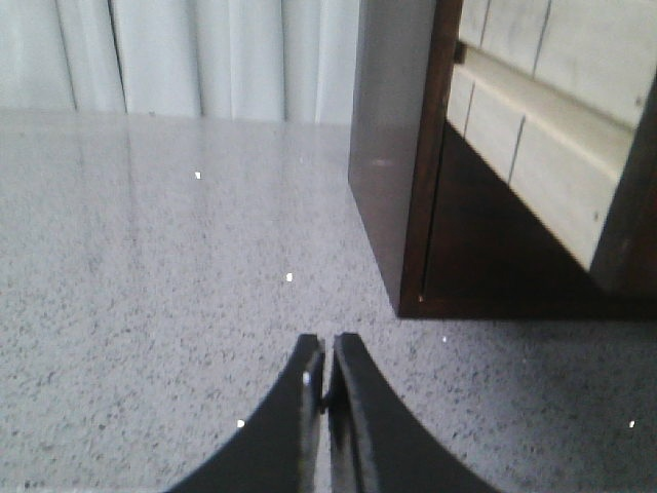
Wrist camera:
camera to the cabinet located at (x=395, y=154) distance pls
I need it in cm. 30.0 centimetres
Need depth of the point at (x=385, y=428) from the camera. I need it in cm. 7.6 centimetres
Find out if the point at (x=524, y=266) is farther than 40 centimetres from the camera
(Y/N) N
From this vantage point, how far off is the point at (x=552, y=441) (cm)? 21.8 centimetres
